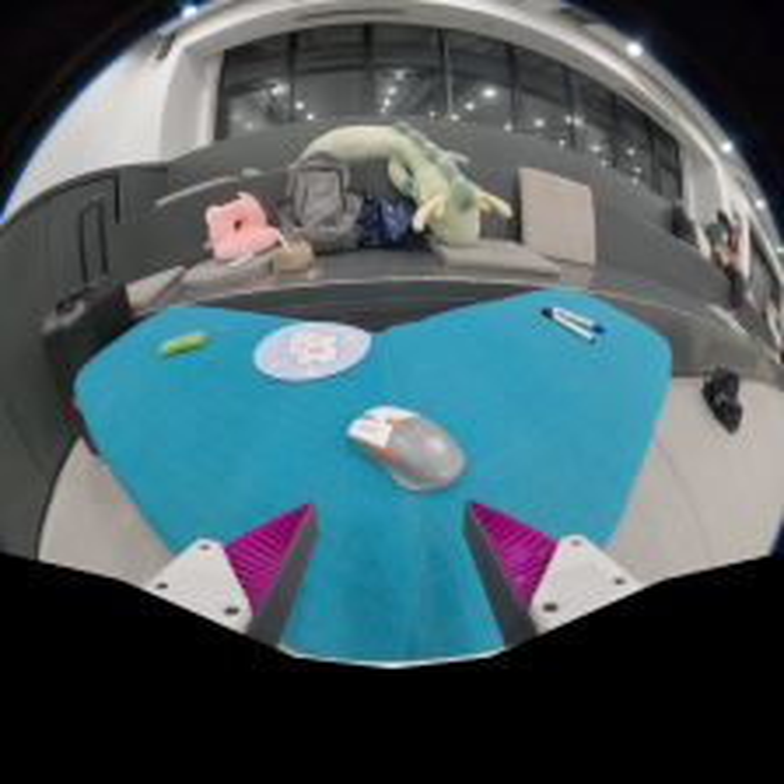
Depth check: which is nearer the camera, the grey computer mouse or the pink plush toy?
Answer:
grey computer mouse
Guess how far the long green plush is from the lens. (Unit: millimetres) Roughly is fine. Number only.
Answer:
953
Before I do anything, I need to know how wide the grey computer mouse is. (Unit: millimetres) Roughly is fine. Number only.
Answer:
64
